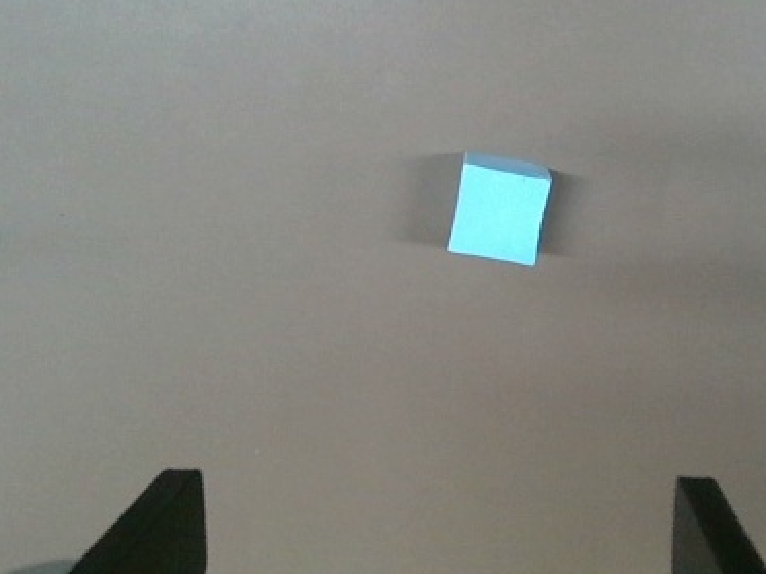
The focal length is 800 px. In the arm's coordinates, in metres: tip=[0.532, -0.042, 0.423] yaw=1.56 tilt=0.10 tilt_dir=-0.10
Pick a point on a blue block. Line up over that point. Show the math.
Blue block: pixel (505, 192)
Spot straight below the gripper: (479, 211)
Offset right in the image: about 0.017 m
Offset up in the image: about 0.012 m
Image right, in the arm's axes = (cos(yaw), sin(yaw)) = (cos(1.56), sin(1.56)) = (0.011, 1.000)
Image up, in the arm's axes = (-sin(yaw), cos(yaw)) = (-1.000, 0.011)
Move = offset right * image right + offset up * image up = 0.017 * (0.011, 1.000) + 0.012 * (-1.000, 0.011) = (-0.012, 0.017) m
Goal = tip + move = (0.532, -0.042) + (-0.012, 0.017) = (0.520, -0.025) m
Distance to move = sqrt((-0.012)^2 + 0.017^2) = 0.021 m
Lined up already (within 0.02 m)? 0.021 >= 0.02, so no
